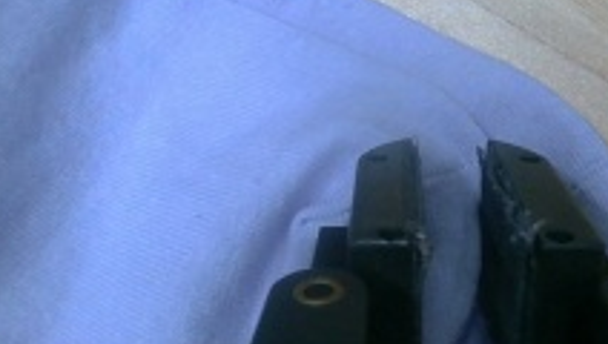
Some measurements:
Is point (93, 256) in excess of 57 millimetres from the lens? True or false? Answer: True.
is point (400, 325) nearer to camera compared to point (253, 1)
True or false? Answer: True.
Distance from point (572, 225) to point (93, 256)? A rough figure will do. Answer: 71 millimetres.
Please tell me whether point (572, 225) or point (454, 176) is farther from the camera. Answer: Point (454, 176).
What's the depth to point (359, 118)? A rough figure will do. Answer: 98 millimetres.
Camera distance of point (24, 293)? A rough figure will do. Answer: 101 millimetres.
